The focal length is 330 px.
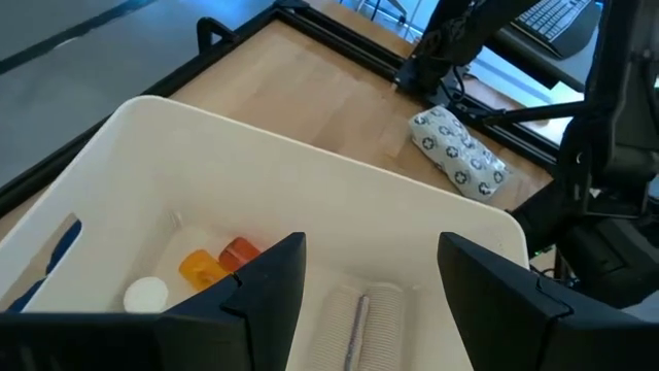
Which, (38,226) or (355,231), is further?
(355,231)

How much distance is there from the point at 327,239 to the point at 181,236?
0.181m

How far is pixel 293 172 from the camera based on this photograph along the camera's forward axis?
0.315 m

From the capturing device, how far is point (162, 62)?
170.9 centimetres

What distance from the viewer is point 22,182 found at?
1.337 feet

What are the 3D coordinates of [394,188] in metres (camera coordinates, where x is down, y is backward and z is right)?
(-0.001, -0.305, 0.057)

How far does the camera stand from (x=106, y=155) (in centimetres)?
25.2

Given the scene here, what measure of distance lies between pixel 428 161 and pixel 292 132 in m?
0.259

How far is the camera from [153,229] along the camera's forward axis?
1.193 ft

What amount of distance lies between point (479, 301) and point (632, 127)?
340 mm

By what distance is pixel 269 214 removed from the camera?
37.4 cm

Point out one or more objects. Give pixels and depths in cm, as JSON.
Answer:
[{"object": "blue strip", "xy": [57, 250], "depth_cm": 22.7}]

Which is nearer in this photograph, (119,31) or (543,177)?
(543,177)

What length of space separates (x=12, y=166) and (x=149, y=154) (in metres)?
1.406

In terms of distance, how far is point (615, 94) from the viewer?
30.6 cm

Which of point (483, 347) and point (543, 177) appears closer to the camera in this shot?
point (483, 347)

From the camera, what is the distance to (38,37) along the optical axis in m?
1.582

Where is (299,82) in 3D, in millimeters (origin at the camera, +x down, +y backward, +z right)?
(-207, -652, -65)
